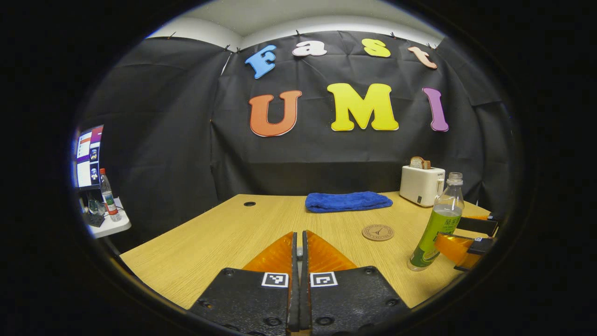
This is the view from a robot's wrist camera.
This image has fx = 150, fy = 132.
> In this photo, does the coaster at (378, 232) lie less than 10 cm from the point the shot was taken from?
nope
> Compute the depth of the point at (403, 215) in camera coordinates. Report lengths in centimetres. Digits only.
37.7
> I'd like to know the distance between the towel at (347, 201) and the coaster at (378, 232). Report lengths in centimetres. Digits only.
22.0
> In this picture, how far from the camera is the towel at (347, 201)? Report lengths in centimetres. Digits only.
53.0
> How much distance lies between the point at (235, 235) and the point at (335, 211), point to point? Report lengths in centimetres. Digits only.
34.3
> Compute the norm of the vector from the point at (290, 184) to the point at (400, 197). Report lengths in centimetres. Digits only.
53.2
